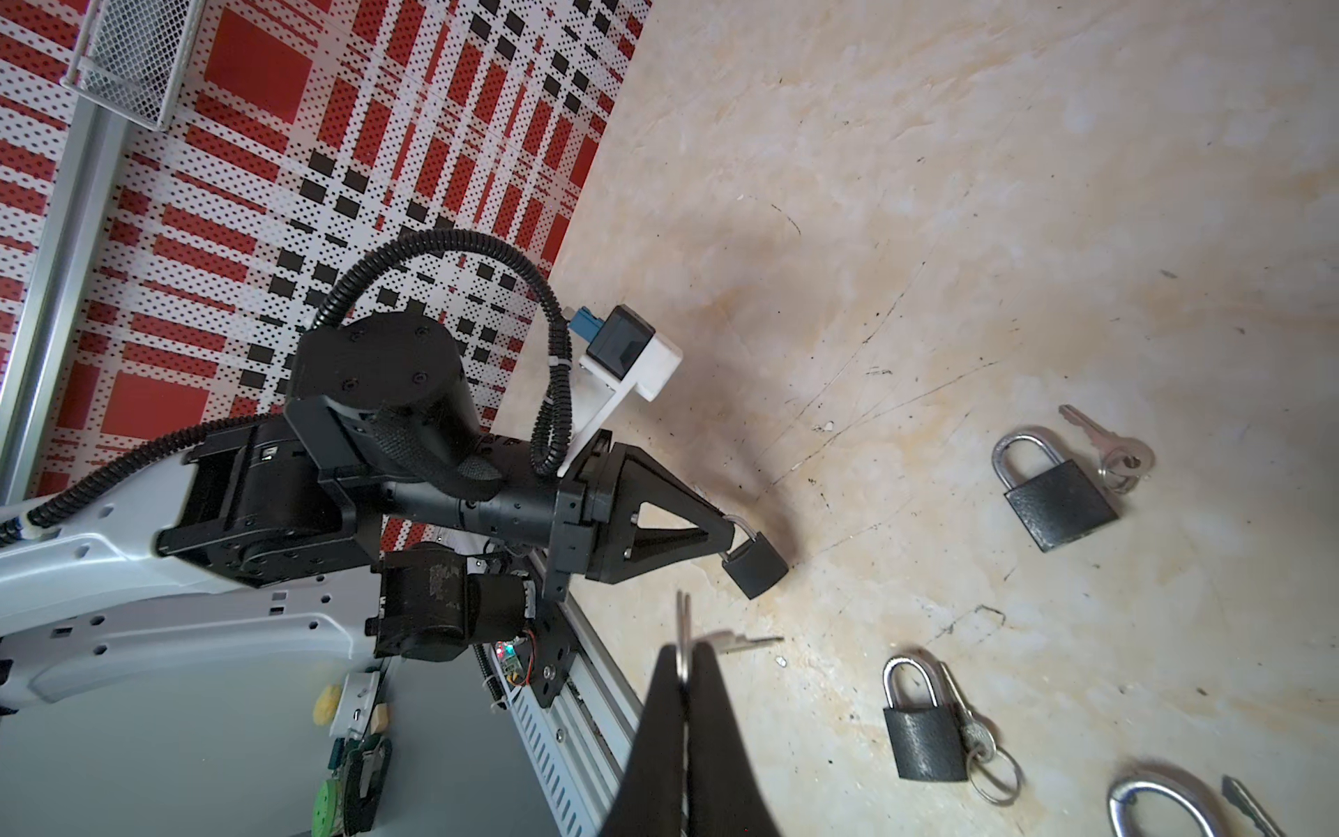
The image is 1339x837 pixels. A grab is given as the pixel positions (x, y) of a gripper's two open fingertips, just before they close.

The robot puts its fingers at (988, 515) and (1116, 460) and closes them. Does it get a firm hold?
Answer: Yes

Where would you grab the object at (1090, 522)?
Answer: [[985, 509], [1109, 453]]

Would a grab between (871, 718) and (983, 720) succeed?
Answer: Yes

